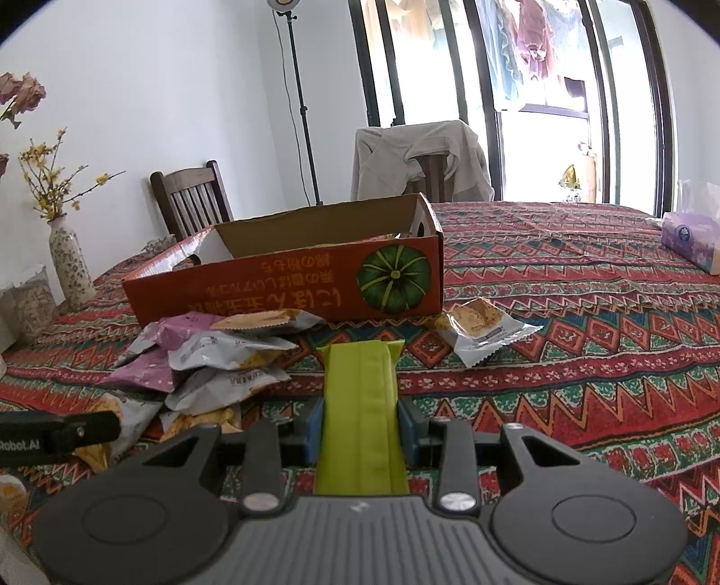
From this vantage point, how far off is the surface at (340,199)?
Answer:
That's 194cm.
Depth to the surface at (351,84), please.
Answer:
Maybe 165cm.
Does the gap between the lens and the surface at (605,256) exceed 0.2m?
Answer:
yes
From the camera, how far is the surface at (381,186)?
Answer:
122cm or so.
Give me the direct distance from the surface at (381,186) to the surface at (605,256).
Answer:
About 100cm apart.
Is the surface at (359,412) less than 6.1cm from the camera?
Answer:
no
